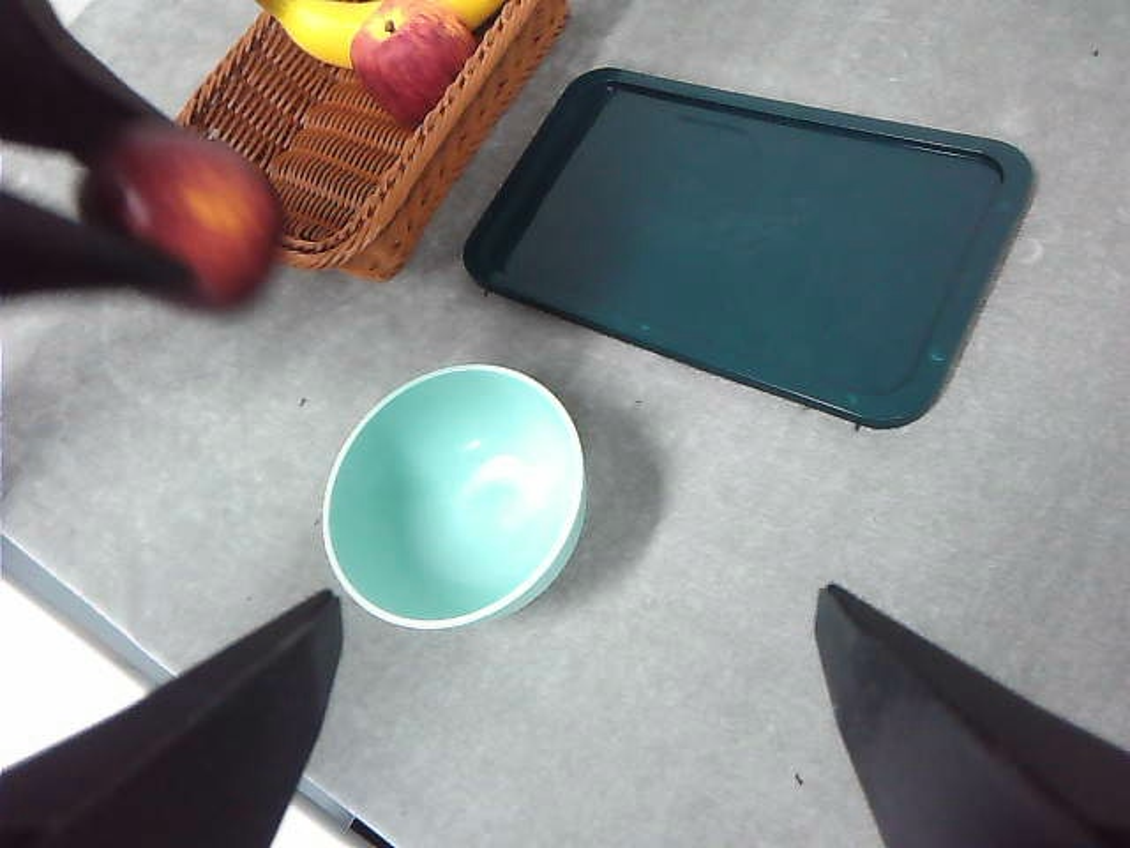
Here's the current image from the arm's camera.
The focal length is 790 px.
Left/right direction to push the dark green tray at pixel (802, 251) to the round mint-green ceramic bowl at pixel (452, 511): left.
Along the image's vertical axis, the round mint-green ceramic bowl at pixel (452, 511) is displaced from the dark green tray at pixel (802, 251) in this direction: down.
